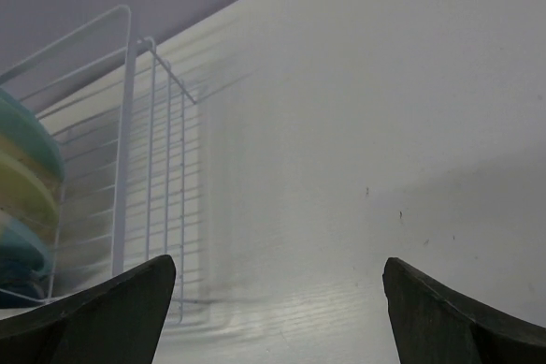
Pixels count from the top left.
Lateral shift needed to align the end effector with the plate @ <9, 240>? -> Just about 0.273 meters left.
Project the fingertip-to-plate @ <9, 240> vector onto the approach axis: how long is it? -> Estimated 0.131 meters.
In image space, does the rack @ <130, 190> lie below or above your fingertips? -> In the camera image, the rack @ <130, 190> is above the fingertips.
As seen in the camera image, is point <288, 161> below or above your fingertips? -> In the camera image, point <288, 161> is above the fingertips.
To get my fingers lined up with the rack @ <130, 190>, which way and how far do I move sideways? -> Just about 0.189 meters left.
